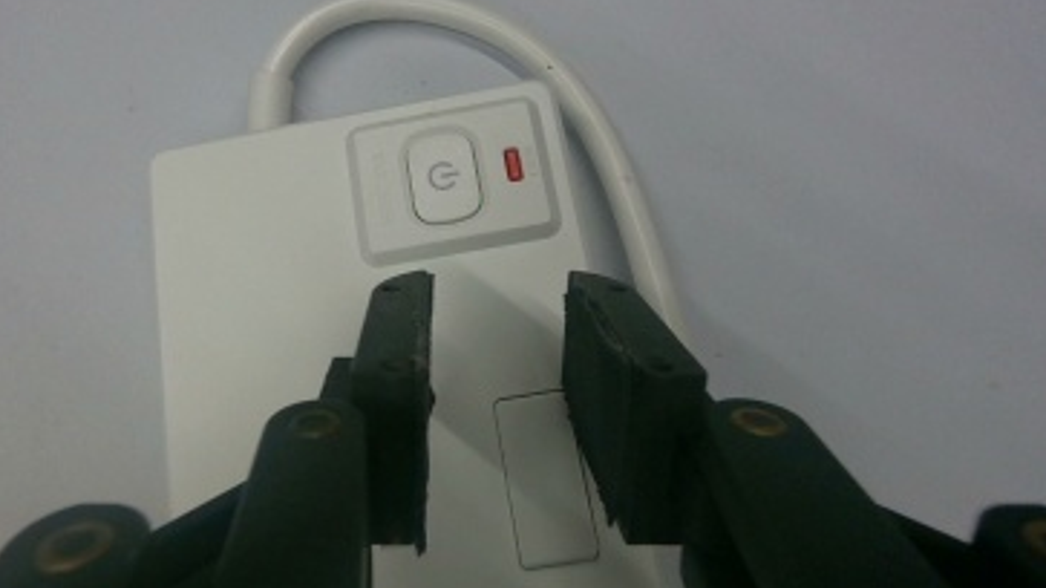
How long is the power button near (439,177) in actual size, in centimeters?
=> About 2 cm, I think.
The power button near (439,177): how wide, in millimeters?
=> 13 mm, roughly.
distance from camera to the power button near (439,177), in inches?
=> 5 in.
